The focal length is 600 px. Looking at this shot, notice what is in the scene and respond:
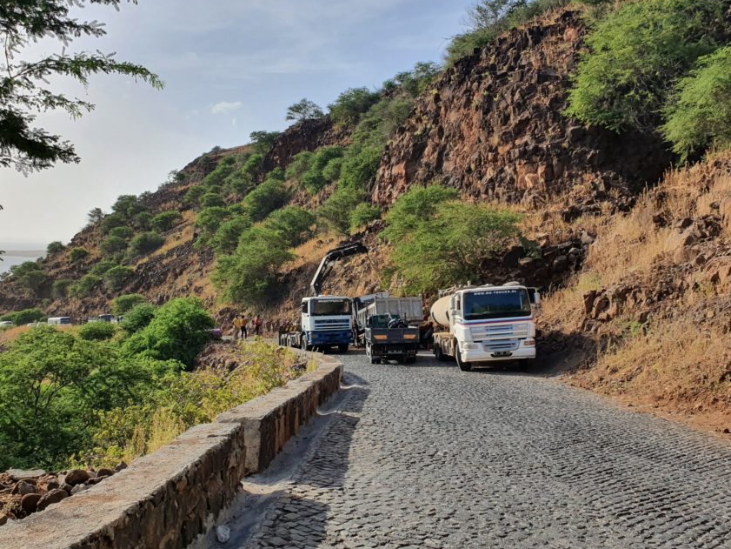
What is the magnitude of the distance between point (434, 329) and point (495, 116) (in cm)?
2153

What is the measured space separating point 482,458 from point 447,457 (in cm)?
42

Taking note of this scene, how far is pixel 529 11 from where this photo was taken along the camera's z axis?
2033 inches

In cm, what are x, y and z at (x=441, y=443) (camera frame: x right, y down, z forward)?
(100, 221, 772)

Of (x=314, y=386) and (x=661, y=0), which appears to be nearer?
(x=314, y=386)

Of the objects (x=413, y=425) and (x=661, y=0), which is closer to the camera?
(x=413, y=425)

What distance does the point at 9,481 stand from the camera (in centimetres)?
549

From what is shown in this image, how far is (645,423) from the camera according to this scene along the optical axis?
9658 mm

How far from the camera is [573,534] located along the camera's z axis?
4561mm

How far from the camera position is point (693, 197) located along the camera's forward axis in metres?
20.7

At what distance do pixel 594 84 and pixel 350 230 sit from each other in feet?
78.4

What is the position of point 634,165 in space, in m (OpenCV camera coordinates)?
(15.26, -6.13, 34.09)

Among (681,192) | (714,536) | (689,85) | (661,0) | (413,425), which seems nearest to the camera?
(714,536)

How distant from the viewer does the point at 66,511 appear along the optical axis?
3147mm

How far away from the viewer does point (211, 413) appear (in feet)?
26.6

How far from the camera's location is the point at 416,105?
54.6 m

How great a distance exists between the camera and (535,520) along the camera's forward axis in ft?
15.9

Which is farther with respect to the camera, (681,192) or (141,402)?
(681,192)

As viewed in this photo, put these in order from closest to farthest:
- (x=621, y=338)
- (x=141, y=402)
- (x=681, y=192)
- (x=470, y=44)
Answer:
(x=141, y=402) → (x=621, y=338) → (x=681, y=192) → (x=470, y=44)

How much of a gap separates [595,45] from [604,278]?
67.0 feet

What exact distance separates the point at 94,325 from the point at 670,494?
40616mm

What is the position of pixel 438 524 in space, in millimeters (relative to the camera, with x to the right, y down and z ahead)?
(583, 1994, 4689)

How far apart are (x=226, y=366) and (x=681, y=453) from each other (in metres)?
19.1
